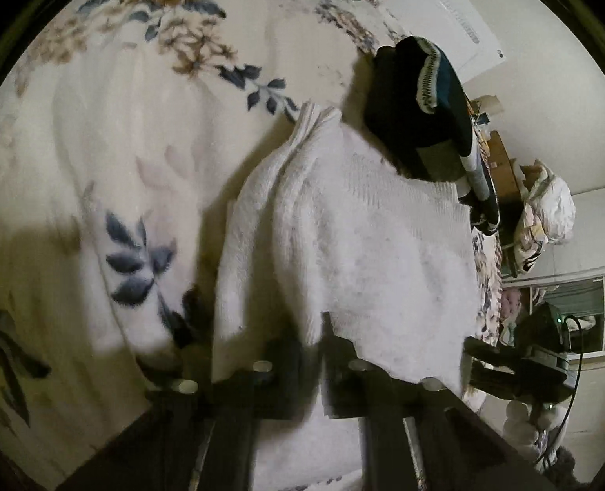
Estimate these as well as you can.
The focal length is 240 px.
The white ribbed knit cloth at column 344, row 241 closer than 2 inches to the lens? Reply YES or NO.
NO.
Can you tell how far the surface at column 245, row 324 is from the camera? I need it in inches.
4.3 inches.
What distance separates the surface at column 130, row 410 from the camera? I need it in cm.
7.9 centimetres.
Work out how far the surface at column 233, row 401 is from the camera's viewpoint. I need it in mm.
60 millimetres.
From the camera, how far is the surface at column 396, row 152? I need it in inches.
10.1 inches.
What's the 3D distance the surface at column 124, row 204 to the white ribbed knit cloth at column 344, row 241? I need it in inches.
5.0 inches.
